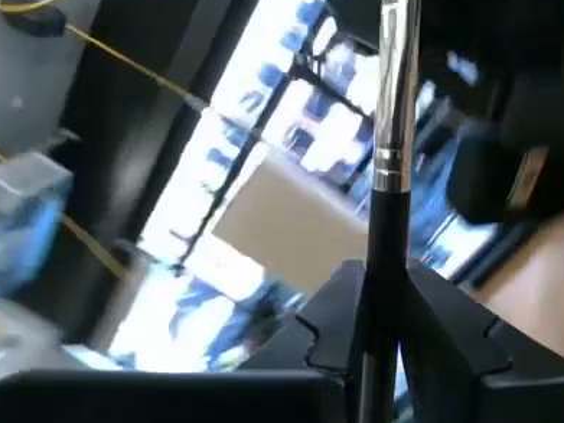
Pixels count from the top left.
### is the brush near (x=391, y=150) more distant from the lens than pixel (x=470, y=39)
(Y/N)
N

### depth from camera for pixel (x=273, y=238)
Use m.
0.663 m

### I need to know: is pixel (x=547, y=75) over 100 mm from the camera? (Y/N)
Y

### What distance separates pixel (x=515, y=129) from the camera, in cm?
16.6 cm

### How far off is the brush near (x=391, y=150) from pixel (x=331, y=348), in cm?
4.1 cm

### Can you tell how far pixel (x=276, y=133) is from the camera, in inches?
138.2 in

